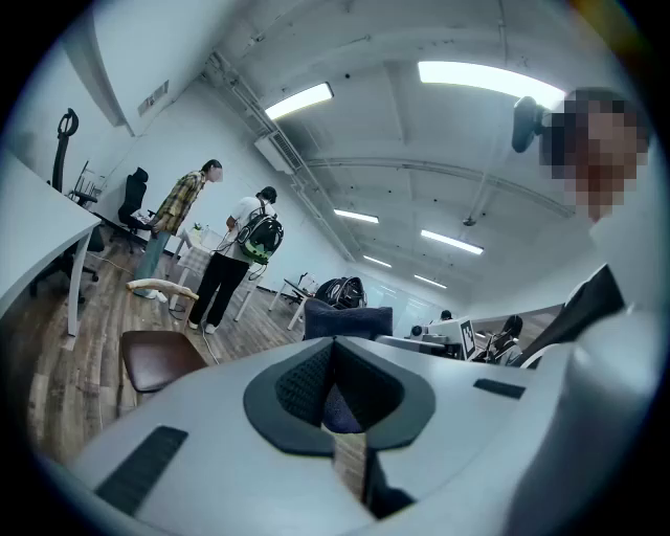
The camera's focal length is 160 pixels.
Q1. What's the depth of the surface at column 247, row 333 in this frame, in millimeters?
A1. 1883 mm

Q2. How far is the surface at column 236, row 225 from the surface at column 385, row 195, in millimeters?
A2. 3435 mm

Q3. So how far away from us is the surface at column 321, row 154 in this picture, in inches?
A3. 123.2 in

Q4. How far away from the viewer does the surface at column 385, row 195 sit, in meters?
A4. 3.618 m

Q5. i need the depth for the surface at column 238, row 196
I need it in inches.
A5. 121.7 in

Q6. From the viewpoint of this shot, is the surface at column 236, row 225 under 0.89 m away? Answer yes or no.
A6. no

